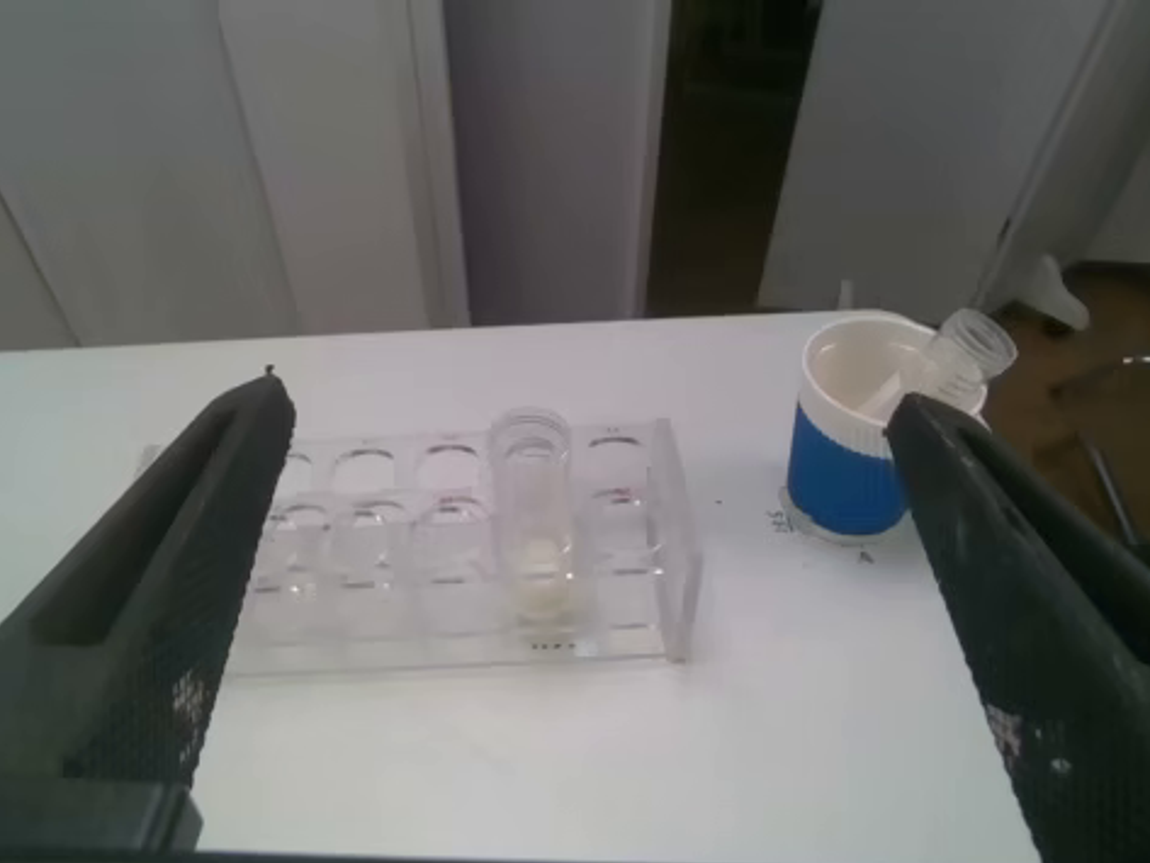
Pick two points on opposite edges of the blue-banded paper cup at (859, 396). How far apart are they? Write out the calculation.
Actual size ≈ 10.7 cm
Edges: (838, 538), (872, 314)
Apparent size = √((872 − 838)² + (538 − 314)²) = 227 px
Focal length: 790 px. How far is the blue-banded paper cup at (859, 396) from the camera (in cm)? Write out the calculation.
Depth = focal length × actual size ÷ apparent size = 790 × 10.7 ÷ 227 = 37.2 cm
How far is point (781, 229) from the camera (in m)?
1.47
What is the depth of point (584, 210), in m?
1.11
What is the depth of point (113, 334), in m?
1.38
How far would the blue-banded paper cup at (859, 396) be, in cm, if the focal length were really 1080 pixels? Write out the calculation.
Depth = focal length × actual size ÷ apparent size = 1080 × 10.7 ÷ 227 = 50.9 cm
